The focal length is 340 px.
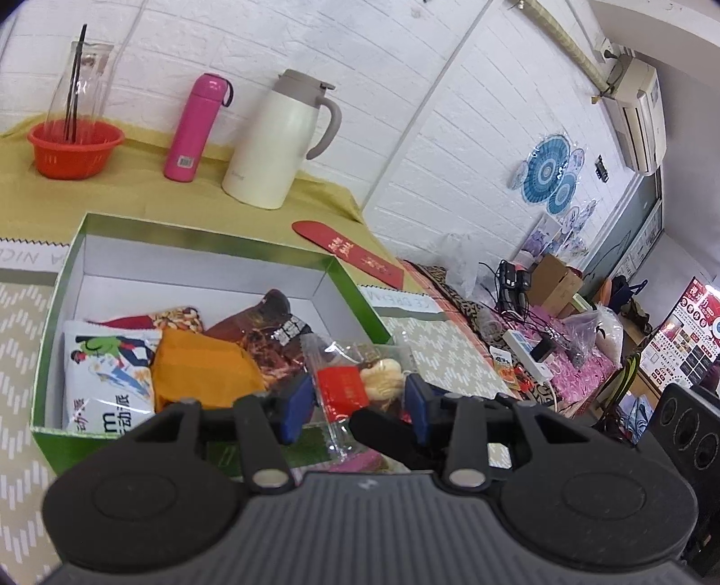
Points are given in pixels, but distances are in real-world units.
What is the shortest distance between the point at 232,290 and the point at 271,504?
1.053ft

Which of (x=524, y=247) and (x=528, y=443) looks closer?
(x=528, y=443)

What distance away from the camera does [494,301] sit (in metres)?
1.073

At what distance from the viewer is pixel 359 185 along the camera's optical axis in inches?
31.64

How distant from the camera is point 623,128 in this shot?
1077 mm

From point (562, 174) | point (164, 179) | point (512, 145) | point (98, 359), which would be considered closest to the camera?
point (98, 359)

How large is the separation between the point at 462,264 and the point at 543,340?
36.0 centimetres

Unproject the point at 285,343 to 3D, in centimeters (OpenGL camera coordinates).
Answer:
(-7.7, -3.9, -29.4)

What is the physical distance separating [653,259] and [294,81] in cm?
396.1

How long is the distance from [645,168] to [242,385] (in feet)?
6.847

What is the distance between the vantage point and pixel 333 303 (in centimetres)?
37.7

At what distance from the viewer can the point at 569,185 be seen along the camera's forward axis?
1267 millimetres

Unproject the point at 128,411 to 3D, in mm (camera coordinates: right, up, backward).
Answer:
(-142, -65, -151)

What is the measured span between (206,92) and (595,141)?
152.3 centimetres

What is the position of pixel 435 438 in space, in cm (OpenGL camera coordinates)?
(2.0, -4.3, -9.6)

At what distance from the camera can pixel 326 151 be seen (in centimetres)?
69.8

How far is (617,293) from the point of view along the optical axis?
239.6 centimetres

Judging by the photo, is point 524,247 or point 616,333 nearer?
point 524,247

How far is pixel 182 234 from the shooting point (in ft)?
0.891

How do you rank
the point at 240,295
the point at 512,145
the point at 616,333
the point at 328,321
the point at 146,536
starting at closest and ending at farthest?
1. the point at 146,536
2. the point at 240,295
3. the point at 328,321
4. the point at 512,145
5. the point at 616,333

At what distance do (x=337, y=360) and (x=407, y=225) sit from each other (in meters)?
0.852

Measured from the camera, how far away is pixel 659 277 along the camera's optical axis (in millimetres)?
2610

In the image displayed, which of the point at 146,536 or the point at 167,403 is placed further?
the point at 167,403
